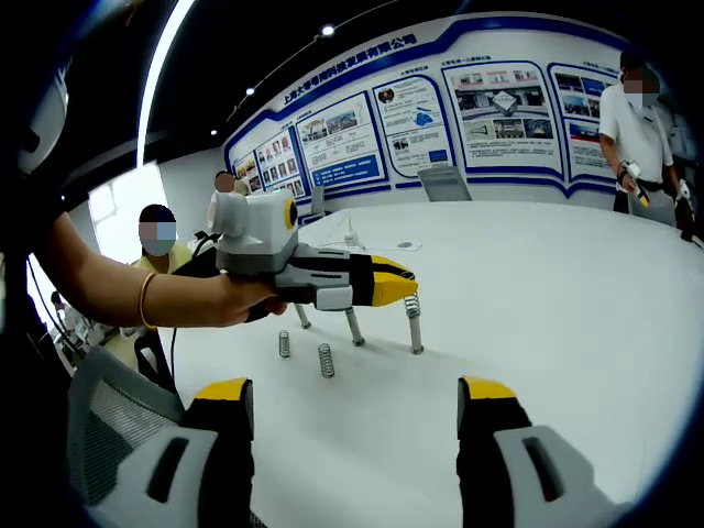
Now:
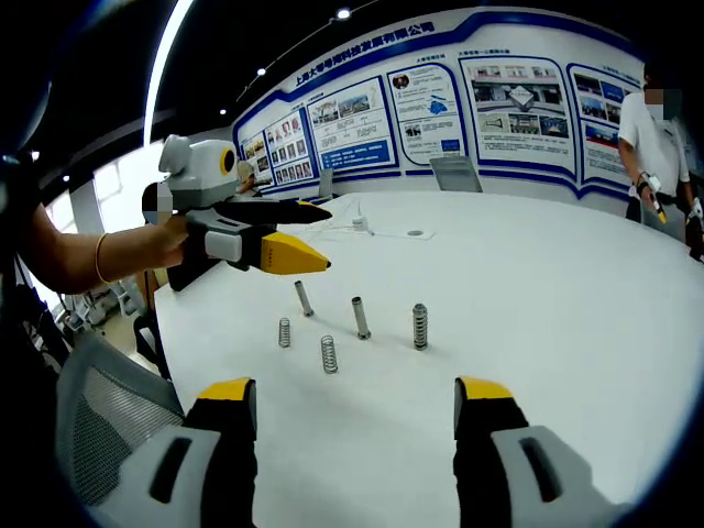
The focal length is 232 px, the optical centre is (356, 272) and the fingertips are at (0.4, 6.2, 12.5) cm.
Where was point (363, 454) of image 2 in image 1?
[362, 451]
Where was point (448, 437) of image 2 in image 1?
[451, 437]
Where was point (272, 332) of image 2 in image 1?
[272, 344]
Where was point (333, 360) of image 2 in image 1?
[330, 366]
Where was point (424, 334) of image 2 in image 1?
[418, 340]
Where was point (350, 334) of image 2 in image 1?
[346, 342]
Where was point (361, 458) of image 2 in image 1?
[360, 455]
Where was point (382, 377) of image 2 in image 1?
[378, 380]
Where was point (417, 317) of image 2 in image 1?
[412, 324]
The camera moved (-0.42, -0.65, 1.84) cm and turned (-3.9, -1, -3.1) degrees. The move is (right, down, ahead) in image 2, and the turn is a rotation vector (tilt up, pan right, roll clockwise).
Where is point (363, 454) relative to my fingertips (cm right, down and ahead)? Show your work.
Match in image 1: (362, 451)
Lens distortion: too large to triangulate
Depth: about 15.2 cm
Right of the camera: about 0.6 cm
Down from the camera: about 15.5 cm
Offset = (right, down, depth) - fingertips = (0.6, 15.5, 15.2) - (0.4, 6.2, 12.5) = (0.2, 9.3, 2.7) cm
Between the fingers? no
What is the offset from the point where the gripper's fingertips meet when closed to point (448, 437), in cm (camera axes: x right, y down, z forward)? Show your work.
Match in image 1: (451, 437)
Lens distortion: too large to triangulate
Depth: about 15.0 cm
Right of the camera: about 7.9 cm
Down from the camera: about 14.1 cm
Offset = (right, down, depth) - fingertips = (7.9, 14.1, 15.0) - (0.4, 6.2, 12.5) = (7.5, 7.9, 2.5) cm
Between the fingers? no
